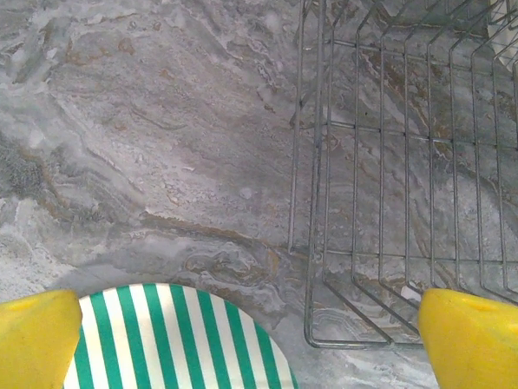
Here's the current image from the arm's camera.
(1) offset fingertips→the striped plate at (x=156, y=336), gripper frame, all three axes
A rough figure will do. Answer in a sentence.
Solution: You'd move 3 inches to the left, 6 inches down and 5 inches forward.
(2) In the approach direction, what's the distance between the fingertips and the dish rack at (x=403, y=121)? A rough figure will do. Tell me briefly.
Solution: Approx. 11 inches.
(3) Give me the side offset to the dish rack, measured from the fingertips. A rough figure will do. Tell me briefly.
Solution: Roughly 6 inches to the right for the dish rack.
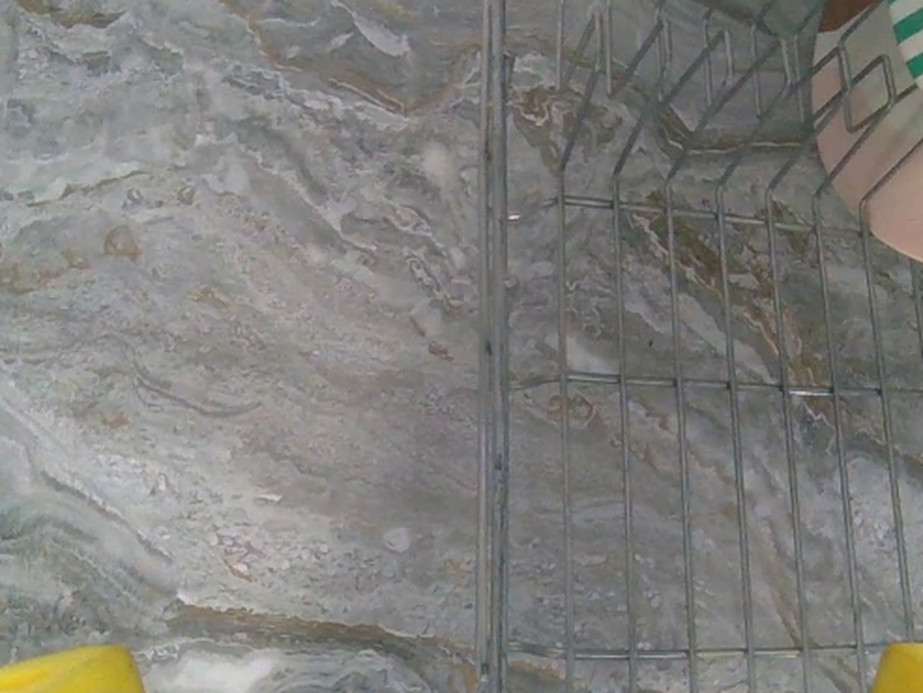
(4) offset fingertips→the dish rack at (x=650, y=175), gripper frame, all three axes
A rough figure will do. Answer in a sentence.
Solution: You'd move 3 inches to the right, 1 inch up and 12 inches forward.
